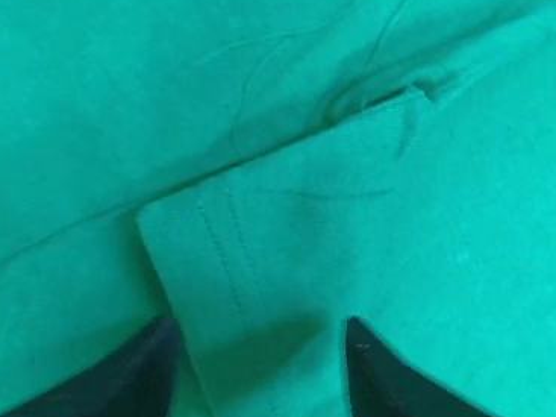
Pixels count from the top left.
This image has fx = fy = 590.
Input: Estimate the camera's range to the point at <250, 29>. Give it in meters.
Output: approximately 0.156 meters
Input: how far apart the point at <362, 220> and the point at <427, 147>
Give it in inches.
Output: approximately 1.2 inches
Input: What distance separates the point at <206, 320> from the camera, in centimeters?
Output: approximately 16.4 centimeters
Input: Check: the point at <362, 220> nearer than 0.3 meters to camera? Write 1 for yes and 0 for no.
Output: 1
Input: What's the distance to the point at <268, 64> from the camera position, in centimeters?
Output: approximately 15.8 centimeters
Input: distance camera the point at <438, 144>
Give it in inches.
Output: approximately 7.0 inches
